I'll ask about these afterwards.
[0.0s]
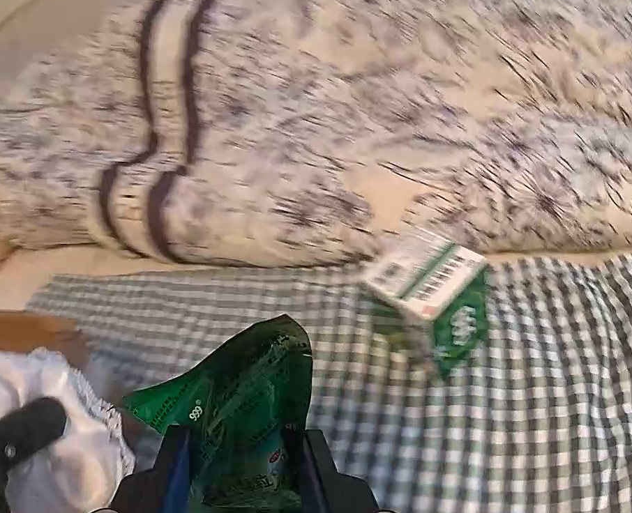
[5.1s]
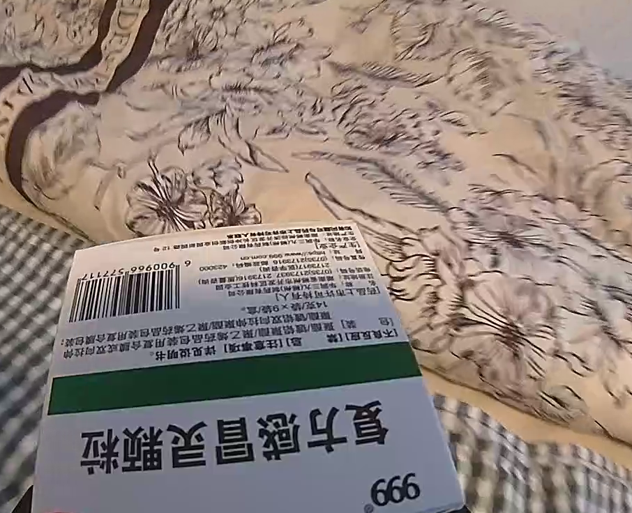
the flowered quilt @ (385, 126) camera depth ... 0.416 m.
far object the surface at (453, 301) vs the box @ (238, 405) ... The surface at (453, 301).
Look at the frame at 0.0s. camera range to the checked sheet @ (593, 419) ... 0.281 m.
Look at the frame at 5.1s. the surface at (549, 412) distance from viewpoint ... 0.278 m.
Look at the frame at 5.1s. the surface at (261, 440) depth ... 0.075 m.
